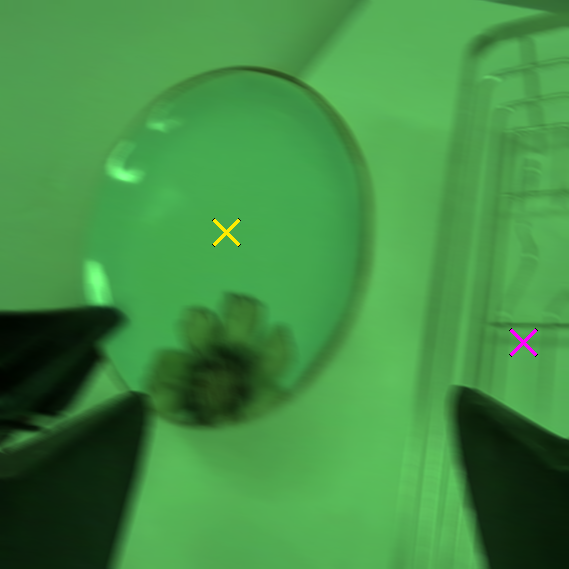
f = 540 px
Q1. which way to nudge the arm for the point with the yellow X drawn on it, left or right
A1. It's left for the point with the yellow X drawn on it.

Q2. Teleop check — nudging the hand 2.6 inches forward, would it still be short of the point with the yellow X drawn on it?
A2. Yes

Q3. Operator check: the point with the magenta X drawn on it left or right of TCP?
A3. Confirmed: right.

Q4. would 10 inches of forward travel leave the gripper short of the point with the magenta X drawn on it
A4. No

